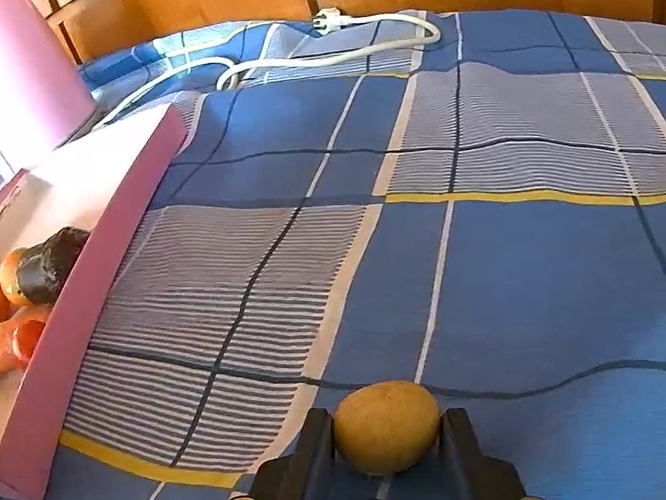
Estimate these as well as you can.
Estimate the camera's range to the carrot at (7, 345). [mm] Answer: about 177 mm
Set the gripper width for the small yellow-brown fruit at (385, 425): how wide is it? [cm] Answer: about 2.7 cm
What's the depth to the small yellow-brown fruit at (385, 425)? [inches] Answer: about 4.4 in
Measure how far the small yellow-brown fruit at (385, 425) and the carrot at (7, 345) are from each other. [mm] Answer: about 206 mm
